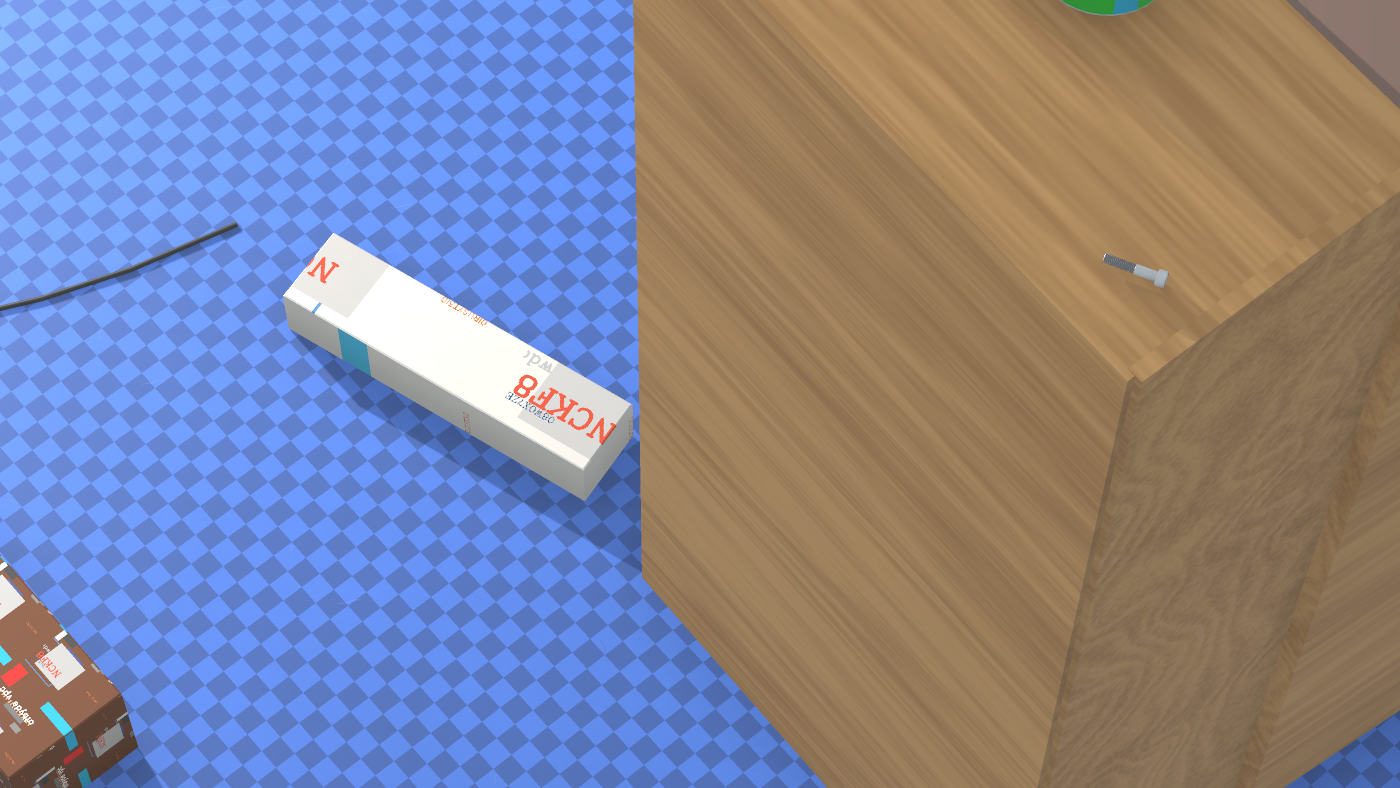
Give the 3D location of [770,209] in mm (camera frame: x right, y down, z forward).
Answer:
(29, -75, 1564)

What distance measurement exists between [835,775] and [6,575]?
17.03 inches

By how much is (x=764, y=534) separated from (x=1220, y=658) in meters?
0.225

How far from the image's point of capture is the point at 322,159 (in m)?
2.154

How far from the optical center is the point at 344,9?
2201mm

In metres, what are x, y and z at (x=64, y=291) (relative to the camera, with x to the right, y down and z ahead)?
(-0.348, -0.056, 2.110)

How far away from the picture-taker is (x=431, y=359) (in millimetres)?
2053

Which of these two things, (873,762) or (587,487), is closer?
(873,762)

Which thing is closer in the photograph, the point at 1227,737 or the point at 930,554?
the point at 930,554

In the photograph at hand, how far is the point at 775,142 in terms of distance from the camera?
1517 mm

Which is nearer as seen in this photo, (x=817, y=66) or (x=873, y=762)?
(x=817, y=66)

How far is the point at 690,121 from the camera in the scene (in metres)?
1.580

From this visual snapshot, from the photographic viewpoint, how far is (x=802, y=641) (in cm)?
186.8

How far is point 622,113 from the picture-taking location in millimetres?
2170

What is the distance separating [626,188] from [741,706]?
1.047ft

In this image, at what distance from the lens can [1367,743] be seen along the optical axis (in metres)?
1.993

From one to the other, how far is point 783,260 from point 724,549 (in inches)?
12.91
